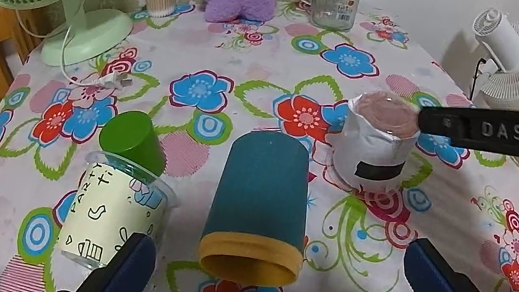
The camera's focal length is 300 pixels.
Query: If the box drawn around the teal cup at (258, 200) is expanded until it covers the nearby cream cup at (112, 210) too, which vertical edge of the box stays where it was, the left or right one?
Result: right
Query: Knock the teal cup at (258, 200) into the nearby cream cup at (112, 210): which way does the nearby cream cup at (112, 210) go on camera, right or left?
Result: left
